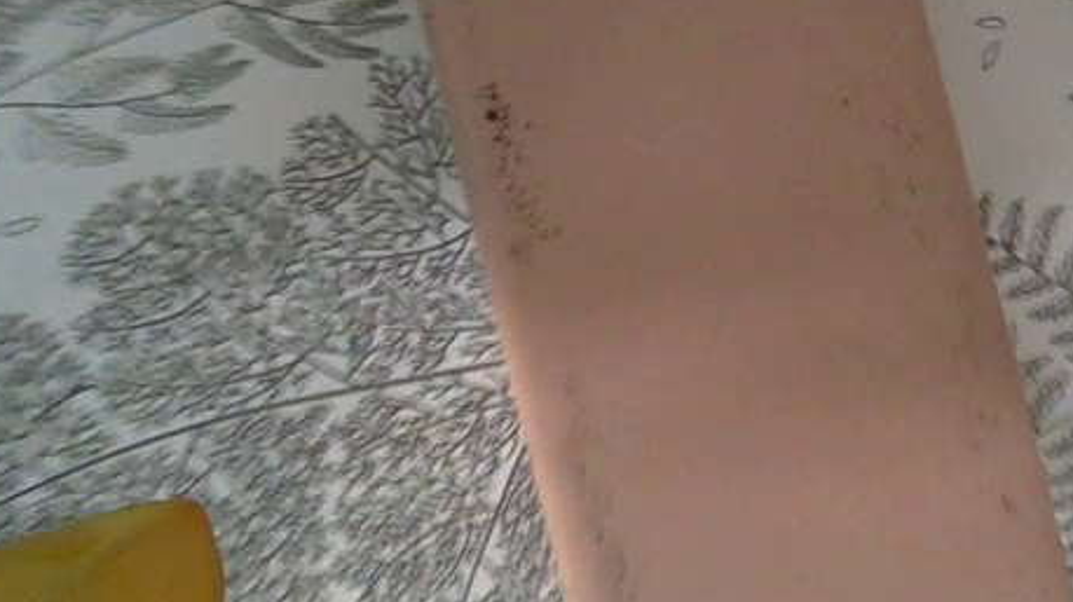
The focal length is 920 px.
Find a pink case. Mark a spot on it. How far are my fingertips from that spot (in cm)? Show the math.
Where the fingertips would meet: at (660, 542), depth ≈ 9.3 cm
Pink case: at (701, 195), depth ≈ 12.3 cm
Ahead = object depth - fingertip depth = 12.3 - 9.3 = 3.0 cm
Right of the fingertips ≈ 0.6 cm
Down from the fingertips ≈ -3.5 cm
Straight-line distance = sqrt(ahead^2 + right^2 + down^2) = sqrt(3.0^2 + 0.6^2 + (-3.5)^2) = 4.6 cm
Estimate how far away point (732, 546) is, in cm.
12.1
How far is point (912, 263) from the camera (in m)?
0.125
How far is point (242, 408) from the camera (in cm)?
14.7
